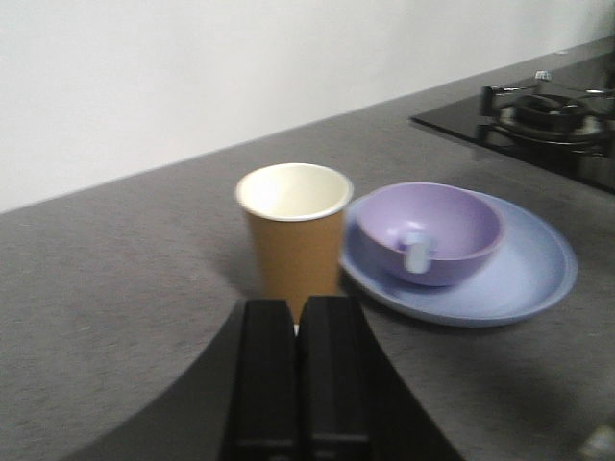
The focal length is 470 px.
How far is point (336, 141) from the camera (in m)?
0.769
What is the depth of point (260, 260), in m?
0.381
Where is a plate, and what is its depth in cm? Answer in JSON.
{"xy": [533, 279], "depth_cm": 45.0}
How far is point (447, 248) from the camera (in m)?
0.500
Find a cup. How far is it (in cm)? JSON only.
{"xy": [293, 241], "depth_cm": 34.9}
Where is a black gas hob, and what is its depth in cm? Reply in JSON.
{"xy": [548, 115], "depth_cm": 69.0}
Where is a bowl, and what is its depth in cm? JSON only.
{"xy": [437, 226], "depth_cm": 51.3}
